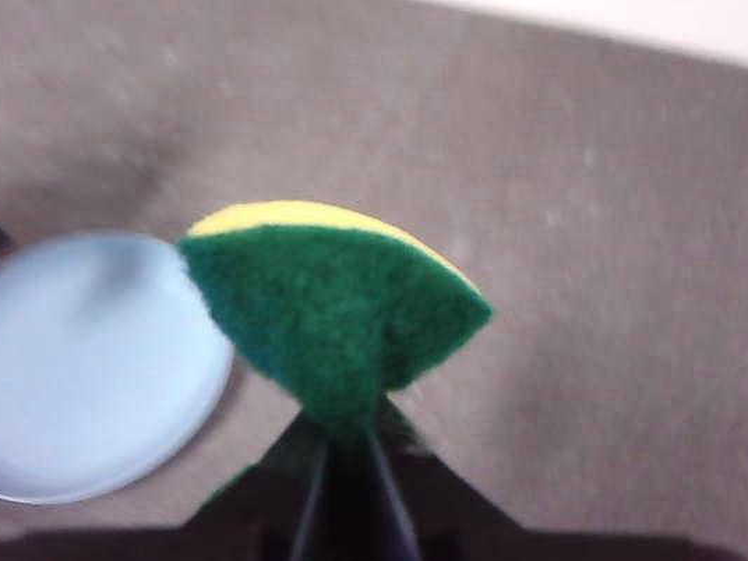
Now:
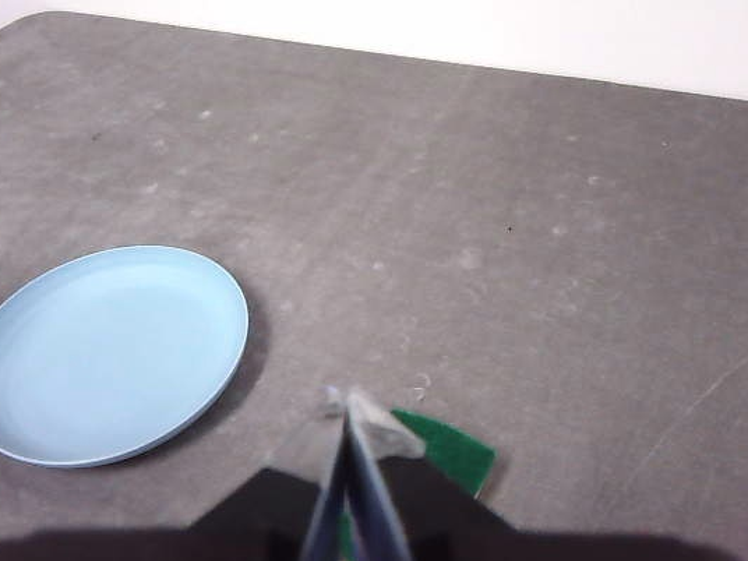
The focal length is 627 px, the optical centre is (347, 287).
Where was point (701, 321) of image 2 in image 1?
[691, 328]
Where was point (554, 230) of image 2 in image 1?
[549, 217]
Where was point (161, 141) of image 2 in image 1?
[121, 90]
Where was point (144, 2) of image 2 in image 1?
out of view
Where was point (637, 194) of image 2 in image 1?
[634, 176]
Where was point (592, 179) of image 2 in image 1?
[589, 155]
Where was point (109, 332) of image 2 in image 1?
[80, 333]
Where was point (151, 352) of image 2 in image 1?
[127, 357]
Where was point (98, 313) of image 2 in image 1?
[66, 310]
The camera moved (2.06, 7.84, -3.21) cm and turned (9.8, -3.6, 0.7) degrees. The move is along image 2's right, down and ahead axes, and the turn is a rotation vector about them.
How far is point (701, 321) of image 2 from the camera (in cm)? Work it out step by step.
In image 1: (691, 328)
Lens distortion: small
Without the rotation = (691, 328) rotated by (-9.8, 3.6, -0.7) degrees = (755, 437)
Disparity in y = 437 - 321 = 116 px
Pixels from centre = 437 - 287 = 150 px
Depth = (focal length * move down - pixels from centre * move ahead) / disparity = (627 * 7.84 - 150 * (-3.21)) / 116 = (4915.68 - (-481.5)) / 116 = 5397.18 / 116 = 46.5 cm
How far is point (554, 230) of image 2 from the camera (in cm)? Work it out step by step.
In image 1: (549, 217)
Lens distortion: small
Without the rotation = (549, 217) rotated by (-9.8, 3.6, -0.7) degrees = (592, 321)
Disparity in y = 321 - 230 = 91 px
Pixels from centre = 321 - 287 = 34 px
Depth = (focal length * move down - pixels from centre * move ahead) / disparity = (627 * 7.84 - 34 * (-3.21)) / 91 = (4915.68 - (-109.14)) / 91 = 5024.82 / 91 = 55.2 cm
